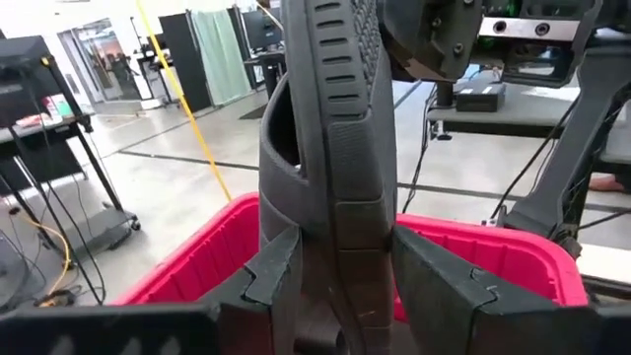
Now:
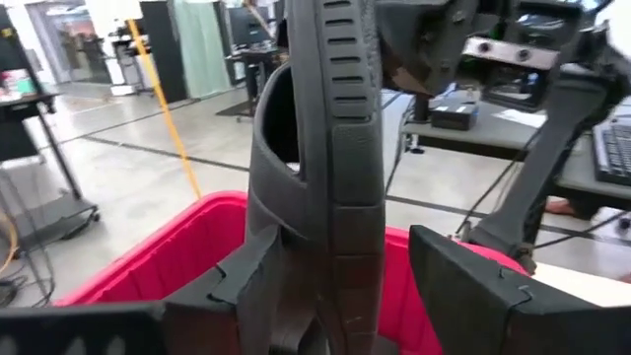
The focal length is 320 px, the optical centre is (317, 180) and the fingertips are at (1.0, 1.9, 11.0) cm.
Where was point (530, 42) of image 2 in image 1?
[551, 14]
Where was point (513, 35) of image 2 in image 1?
[532, 9]
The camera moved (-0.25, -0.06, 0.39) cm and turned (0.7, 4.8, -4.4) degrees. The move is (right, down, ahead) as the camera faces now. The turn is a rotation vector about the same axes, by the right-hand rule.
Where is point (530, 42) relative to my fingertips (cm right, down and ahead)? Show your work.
Same point in image 1: (551, 14)
Lens distortion: small
Without the rotation = (551, 14) rotated by (-0.7, -4.8, 4.4) degrees = (522, 44)
Shift in x = 522 − 530 = -8 px, too small to triangulate
Estimated depth ≈ 18.0 cm
Right of the camera ≈ 12.1 cm
Down from the camera ≈ -7.9 cm
From the fingertips = (right, down, depth) − fingertips = (12.1, -7.9, 18.0) − (1.0, 1.9, 11.0) = (11.1, -9.8, 7.0) cm
Would closing now pinch that exact spot? no
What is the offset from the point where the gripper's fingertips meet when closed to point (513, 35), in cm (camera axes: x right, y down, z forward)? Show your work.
Same point in image 1: (532, 9)
Lens distortion: small
Without the rotation = (532, 9) rotated by (-0.7, -4.8, 4.4) degrees = (505, 38)
Shift in x = 505 − 513 = -8 px, too small to triangulate
Estimated depth ≈ 18.3 cm
Right of the camera = (x − centre x) × depth ÷ focal length = (513 − 317) × 18.3 ÷ 320 = 11.2 cm
Down from the camera = (y − centre y) × depth ÷ focal length = (35 − 180) × 18.3 ÷ 320 = -8.3 cm
From the fingertips = (right, down, depth) − fingertips = (11.2, -8.3, 18.3) − (1.0, 1.9, 11.0) = (10.2, -10.2, 7.3) cm
Would closing now pinch that exact spot? no
